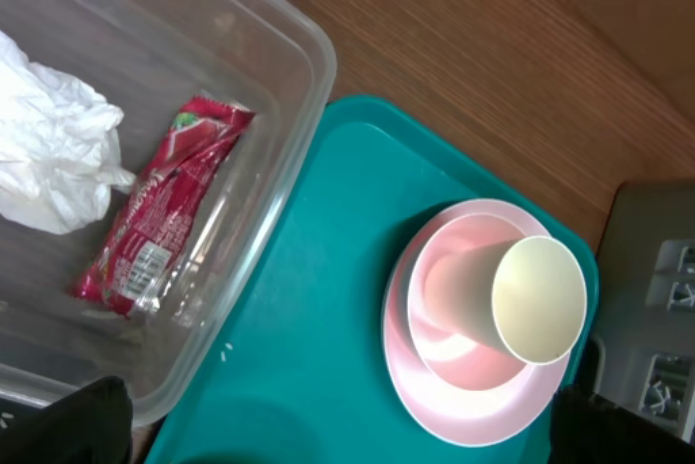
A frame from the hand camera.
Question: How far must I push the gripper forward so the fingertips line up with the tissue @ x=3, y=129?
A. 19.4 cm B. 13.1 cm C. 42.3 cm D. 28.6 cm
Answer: B

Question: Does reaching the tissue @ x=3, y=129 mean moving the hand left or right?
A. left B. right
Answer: A

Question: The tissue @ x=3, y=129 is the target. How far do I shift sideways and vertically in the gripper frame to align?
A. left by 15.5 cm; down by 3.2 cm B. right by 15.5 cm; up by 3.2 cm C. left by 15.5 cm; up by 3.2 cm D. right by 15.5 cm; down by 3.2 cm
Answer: C

